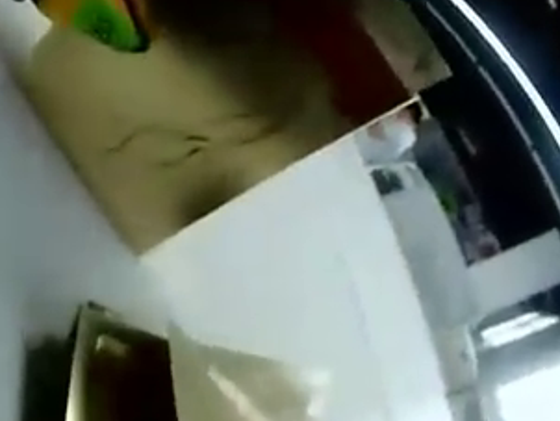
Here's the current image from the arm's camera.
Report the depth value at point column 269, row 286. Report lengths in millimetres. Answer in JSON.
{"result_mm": 304}
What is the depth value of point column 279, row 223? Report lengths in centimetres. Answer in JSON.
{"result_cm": 38.1}
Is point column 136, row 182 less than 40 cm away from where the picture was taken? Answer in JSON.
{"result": true}
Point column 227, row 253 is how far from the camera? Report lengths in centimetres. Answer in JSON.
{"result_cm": 27.2}
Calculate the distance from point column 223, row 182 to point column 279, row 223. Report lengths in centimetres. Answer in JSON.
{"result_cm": 21.3}
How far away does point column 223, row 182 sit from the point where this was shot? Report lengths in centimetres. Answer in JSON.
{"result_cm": 17.1}
